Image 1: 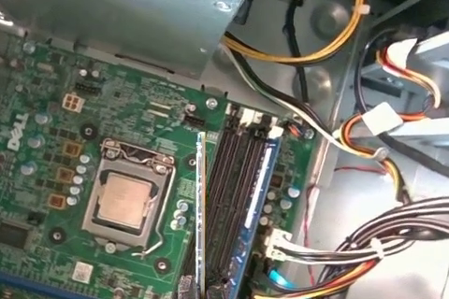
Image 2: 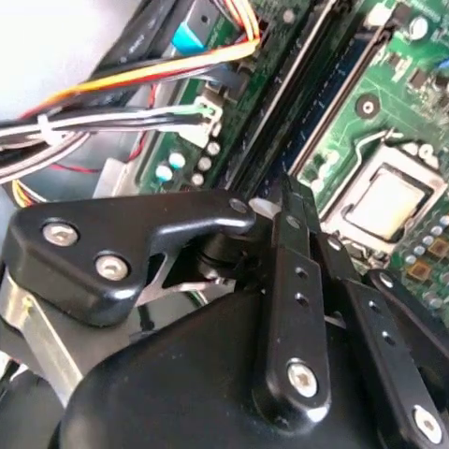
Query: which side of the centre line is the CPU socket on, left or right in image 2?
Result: Right
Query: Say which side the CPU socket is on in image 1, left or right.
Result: Left
